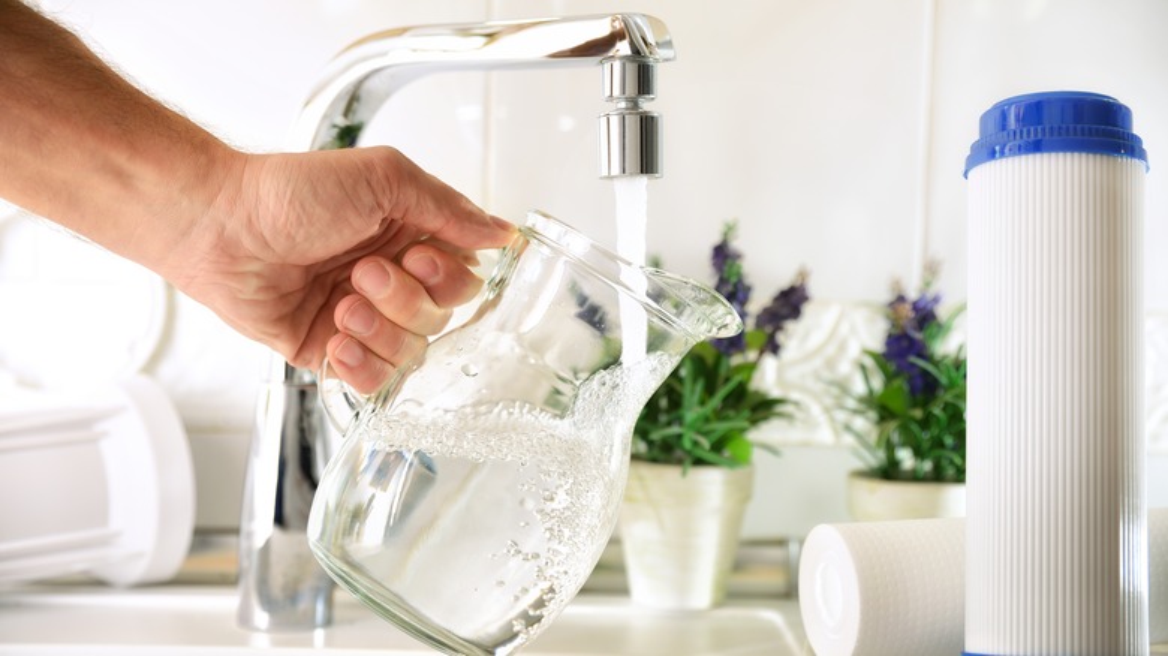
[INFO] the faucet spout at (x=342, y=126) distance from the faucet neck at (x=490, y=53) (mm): 111
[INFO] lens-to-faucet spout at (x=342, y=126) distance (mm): 926
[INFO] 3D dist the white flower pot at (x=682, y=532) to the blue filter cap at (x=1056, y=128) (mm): 370
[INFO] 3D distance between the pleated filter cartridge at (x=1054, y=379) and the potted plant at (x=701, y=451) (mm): 316
